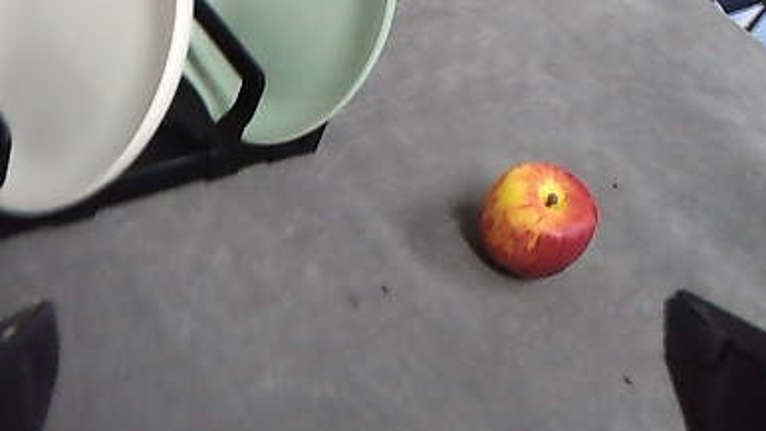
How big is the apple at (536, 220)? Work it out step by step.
Real size ≈ 7.7 cm
Edge pixels: (510, 273), (562, 169)
Size in pixels = √((562 - 510)² + (273 - 169)²) = 116 px
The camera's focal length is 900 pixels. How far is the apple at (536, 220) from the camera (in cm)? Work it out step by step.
Depth = focal length · real size / size in pixels = 900 · 7.7 / 116 = 59.7 cm
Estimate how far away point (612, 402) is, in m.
0.56
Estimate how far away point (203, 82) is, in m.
0.61
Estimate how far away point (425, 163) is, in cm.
66.0
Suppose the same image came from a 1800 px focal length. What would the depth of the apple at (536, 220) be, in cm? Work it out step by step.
Depth = focal length · real size / size in pixels = 1800 · 7.7 / 116 = 119.5 cm
